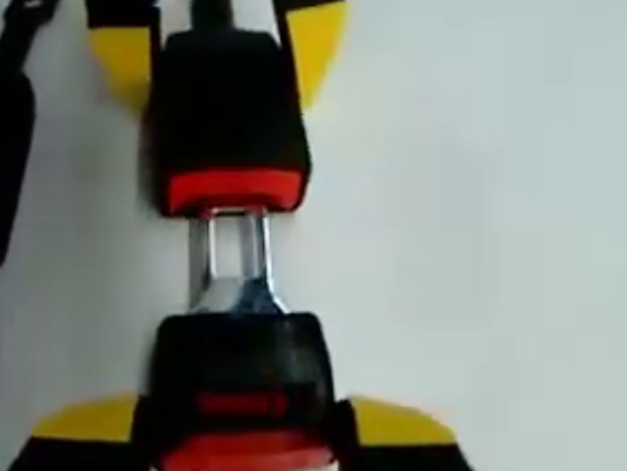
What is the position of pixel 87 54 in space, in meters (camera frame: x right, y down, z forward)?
(-0.100, -0.082, 0.183)

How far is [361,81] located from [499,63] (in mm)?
93

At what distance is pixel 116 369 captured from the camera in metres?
0.135

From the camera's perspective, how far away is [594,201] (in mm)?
213

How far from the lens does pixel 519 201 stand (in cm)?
19.9

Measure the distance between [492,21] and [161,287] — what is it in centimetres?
24.7

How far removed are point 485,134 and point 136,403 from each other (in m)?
0.188

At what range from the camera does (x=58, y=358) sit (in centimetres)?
13.2

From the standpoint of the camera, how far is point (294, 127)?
0.151m

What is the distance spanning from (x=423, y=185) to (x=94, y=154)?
5.20 inches

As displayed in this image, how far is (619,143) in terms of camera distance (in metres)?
0.239

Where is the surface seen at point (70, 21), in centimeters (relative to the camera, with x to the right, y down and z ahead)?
(-11.6, -10.5, 19.0)

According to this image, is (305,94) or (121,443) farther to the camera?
(305,94)

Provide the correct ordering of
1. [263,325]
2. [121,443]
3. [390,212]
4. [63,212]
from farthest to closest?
[390,212], [63,212], [263,325], [121,443]

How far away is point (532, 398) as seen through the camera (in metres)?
0.163

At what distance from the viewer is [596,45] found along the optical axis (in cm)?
28.3

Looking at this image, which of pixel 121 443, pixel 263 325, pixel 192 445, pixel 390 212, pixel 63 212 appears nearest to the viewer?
pixel 121 443

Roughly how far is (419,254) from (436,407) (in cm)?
5.7

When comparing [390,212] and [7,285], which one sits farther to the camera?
[390,212]

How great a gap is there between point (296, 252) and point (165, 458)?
84 mm

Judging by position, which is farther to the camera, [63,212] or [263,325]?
[63,212]

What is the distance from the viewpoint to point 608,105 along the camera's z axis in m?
0.252

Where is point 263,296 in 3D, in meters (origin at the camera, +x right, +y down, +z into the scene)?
(-0.015, 0.019, 0.147)
